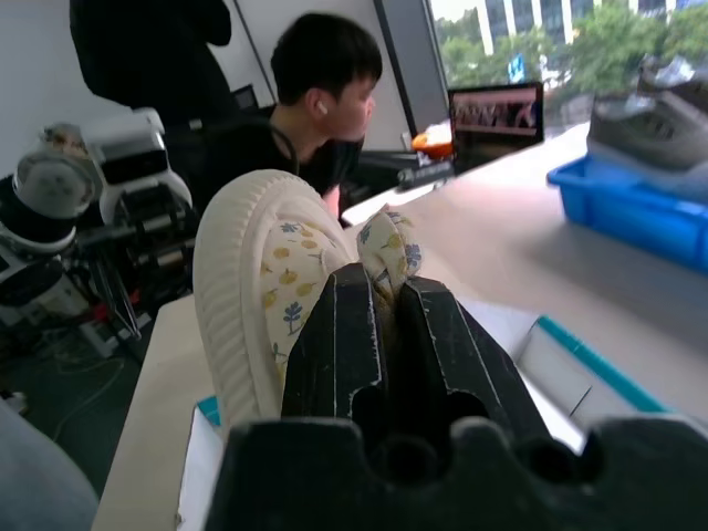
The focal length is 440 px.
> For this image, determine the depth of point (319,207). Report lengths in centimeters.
15.1 centimeters
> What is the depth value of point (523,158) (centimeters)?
73.8 centimeters
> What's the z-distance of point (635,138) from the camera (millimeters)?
368 millimeters
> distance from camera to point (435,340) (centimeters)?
6.8 centimeters
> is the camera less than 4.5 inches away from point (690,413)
no
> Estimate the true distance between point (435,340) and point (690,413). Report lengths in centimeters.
24.8 centimeters
